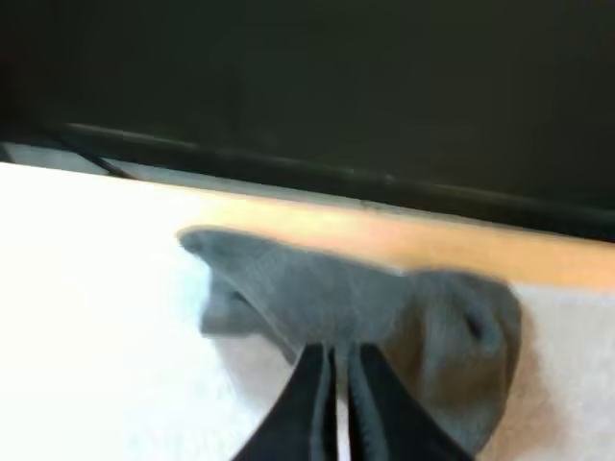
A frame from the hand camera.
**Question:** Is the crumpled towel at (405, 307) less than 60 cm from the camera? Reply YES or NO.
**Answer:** YES

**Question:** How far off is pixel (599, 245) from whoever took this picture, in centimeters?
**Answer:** Looks like 43.5 cm.

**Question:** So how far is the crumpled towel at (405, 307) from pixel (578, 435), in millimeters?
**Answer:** Close to 139 mm.

